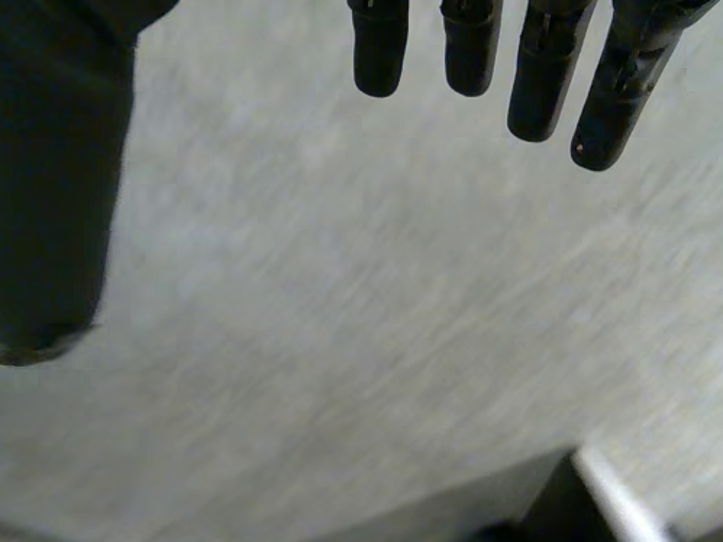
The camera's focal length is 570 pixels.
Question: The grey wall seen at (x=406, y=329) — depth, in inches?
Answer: I'd say 31.9 inches.

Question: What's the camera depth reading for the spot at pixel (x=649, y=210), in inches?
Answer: That's 30.2 inches.

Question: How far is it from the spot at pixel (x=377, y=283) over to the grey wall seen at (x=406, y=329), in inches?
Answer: Best guess: 4.0 inches.

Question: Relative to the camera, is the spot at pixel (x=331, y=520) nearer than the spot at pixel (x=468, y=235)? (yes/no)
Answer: no

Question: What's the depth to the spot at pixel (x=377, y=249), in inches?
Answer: 28.1 inches or so.

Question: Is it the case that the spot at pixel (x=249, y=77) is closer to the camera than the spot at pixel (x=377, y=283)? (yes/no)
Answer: yes

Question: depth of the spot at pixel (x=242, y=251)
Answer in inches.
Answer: I'd say 26.6 inches.

